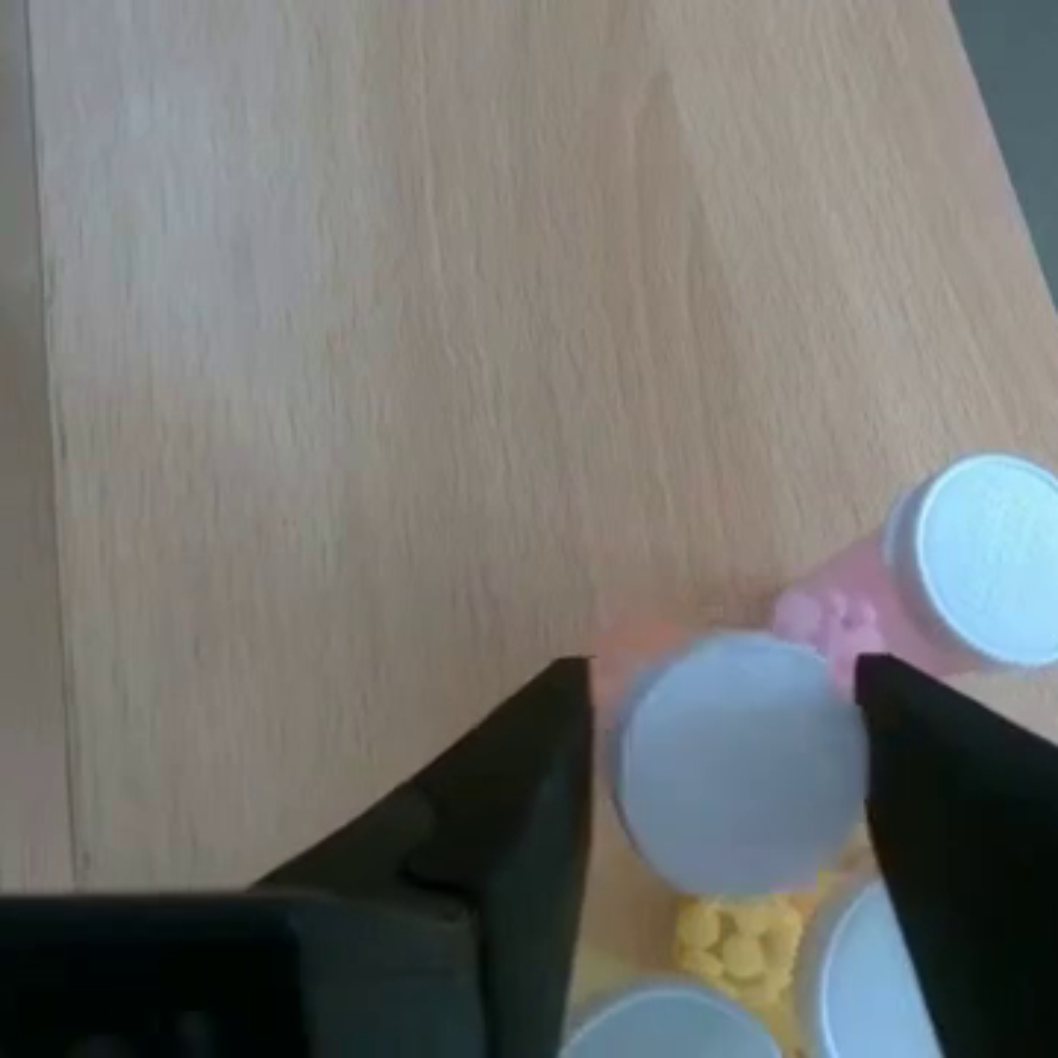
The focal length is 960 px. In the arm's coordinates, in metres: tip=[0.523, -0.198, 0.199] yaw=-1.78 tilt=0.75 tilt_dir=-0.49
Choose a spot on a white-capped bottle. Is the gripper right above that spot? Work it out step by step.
White-capped bottle: pixel (742, 780)
Going straight down, the gripper lands at: (739, 690)
Offset right in the picture ≈ -0.003 m
Offset up in the picture ≈ -0.011 m
Picture right, in the arm's axes = (cos(yaw), sin(yaw)) = (cos(-1.78), sin(-1.78)) = (-0.208, -0.978)
Picture up, in the arm's axes = (-sin(yaw), cos(yaw)) = (0.978, -0.208)
Move = offset right × picture right + offset up × picture up = -0.003 × (-0.208, -0.978) + (-0.011) × (0.978, -0.208) = (-0.010, 0.005) m
Target = tip + move = (0.523, -0.198) + (-0.010, 0.005) = (0.513, -0.193) m
Distance to move = √((-0.010)² + 0.005²) = 0.011 m
Lined up (within 0.02 m)? 0.011 < 0.02, so yes
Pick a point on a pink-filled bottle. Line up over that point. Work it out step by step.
Pink-filled bottle: pixel (1003, 559)
Going straight down, the gripper lands at: (739, 690)
Offset right in the picture ≈ 0.029 m
Offset up in the picture ≈ 0.015 m
Picture right, in the arm's axes = (cos(yaw), sin(yaw)) = (cos(-1.78), sin(-1.78)) = (-0.208, -0.978)
Picture up, in the arm's axes = (-sin(yaw), cos(yaw)) = (0.978, -0.208)
Move = offset right × picture right + offset up × picture up = 0.029 × (-0.208, -0.978) + 0.015 × (0.978, -0.208) = (0.009, -0.031) m
Target = tip + move = (0.523, -0.198) + (0.009, -0.031) = (0.532, -0.229) m
Distance to move = √(0.009² + (-0.031)²) = 0.032 m
Already lined up (within 0.02 m)? 0.032 ≥ 0.02, so no
